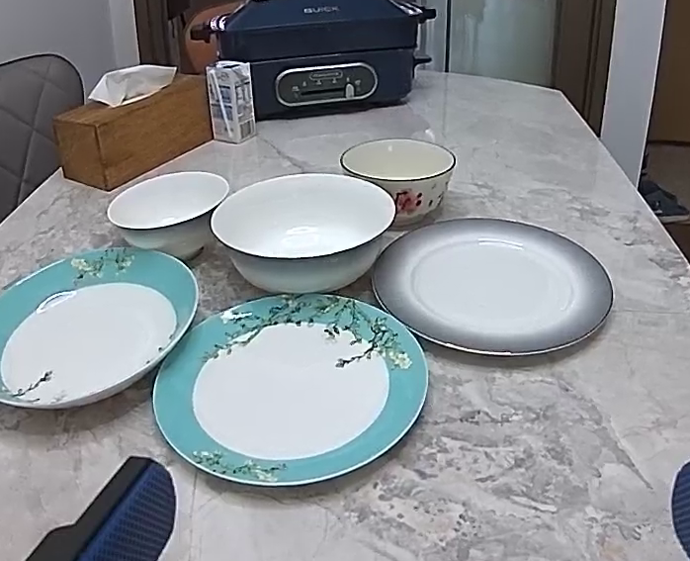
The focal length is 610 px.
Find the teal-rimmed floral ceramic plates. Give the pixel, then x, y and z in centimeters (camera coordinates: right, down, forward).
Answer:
(292, 389), at (-3.7, 7.5, 41.8)

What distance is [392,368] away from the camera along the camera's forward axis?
420 mm

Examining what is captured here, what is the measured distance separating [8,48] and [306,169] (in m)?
1.086

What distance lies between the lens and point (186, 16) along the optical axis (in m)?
2.199

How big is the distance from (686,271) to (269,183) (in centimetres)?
41.3

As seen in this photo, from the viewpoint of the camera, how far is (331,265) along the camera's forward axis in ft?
1.548

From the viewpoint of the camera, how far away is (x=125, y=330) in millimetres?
490

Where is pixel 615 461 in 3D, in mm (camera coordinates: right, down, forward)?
(168, 115, 342)

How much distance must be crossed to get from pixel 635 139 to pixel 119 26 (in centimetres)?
189.6

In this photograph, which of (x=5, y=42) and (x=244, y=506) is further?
(x=5, y=42)

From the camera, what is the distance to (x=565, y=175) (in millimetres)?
709

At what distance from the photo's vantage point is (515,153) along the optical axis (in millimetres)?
776

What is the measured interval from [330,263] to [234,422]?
146 millimetres

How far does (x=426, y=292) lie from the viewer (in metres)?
0.507

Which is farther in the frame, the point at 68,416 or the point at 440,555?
the point at 68,416

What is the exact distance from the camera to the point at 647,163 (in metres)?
2.669

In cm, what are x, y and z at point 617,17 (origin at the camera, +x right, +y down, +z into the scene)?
(90.2, -90.7, 177.9)

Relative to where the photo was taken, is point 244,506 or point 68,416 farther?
point 68,416
